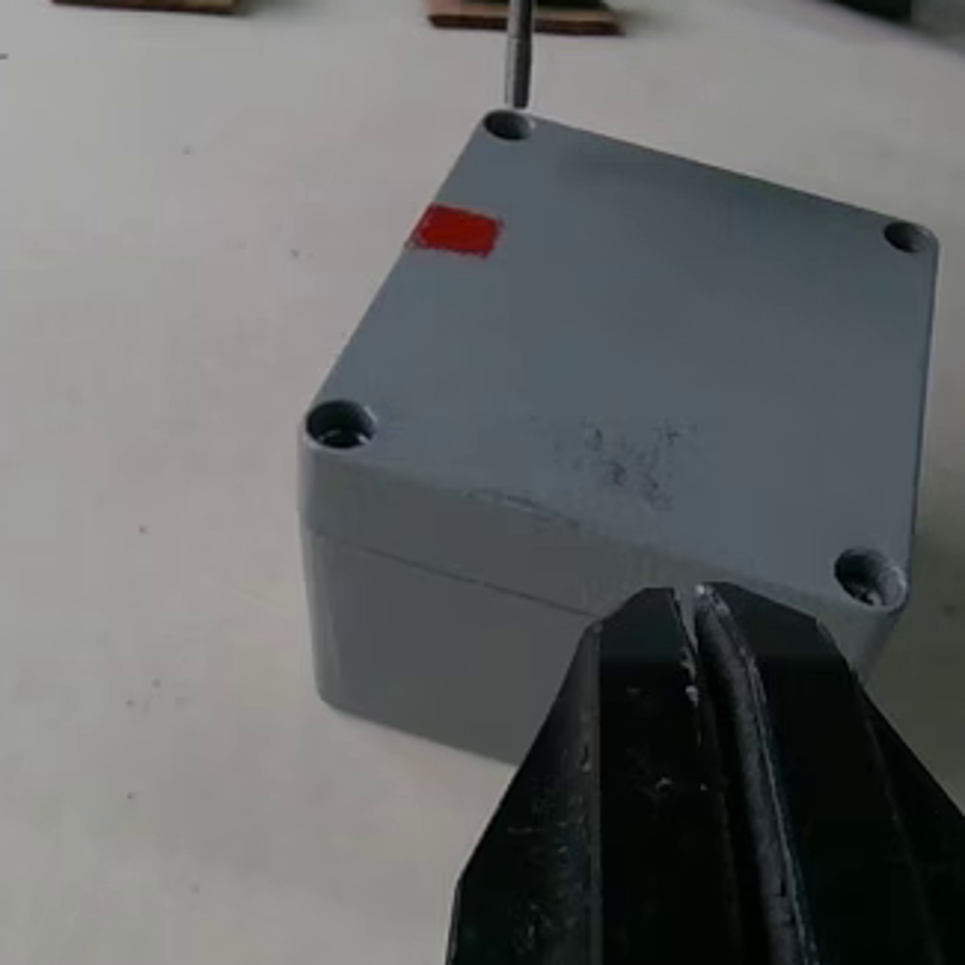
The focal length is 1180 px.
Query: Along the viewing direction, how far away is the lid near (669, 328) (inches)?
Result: Around 6.0 in.
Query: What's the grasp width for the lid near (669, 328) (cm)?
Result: Around 6.9 cm.
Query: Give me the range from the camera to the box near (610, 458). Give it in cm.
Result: Around 13.5 cm.
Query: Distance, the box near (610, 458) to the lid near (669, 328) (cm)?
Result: Around 2.5 cm.
